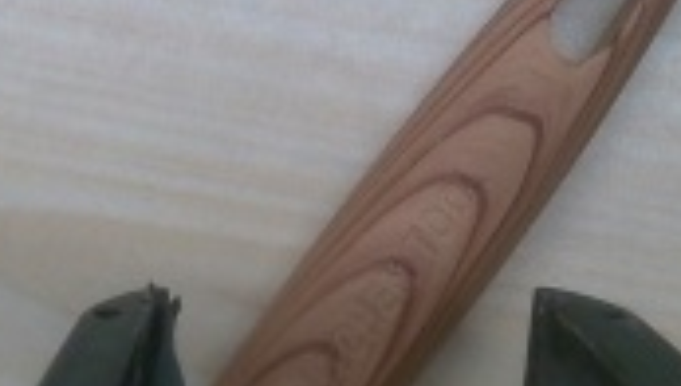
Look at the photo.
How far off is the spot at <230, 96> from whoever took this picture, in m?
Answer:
0.142m
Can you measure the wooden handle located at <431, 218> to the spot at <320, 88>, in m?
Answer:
0.029m
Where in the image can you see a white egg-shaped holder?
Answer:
Not found
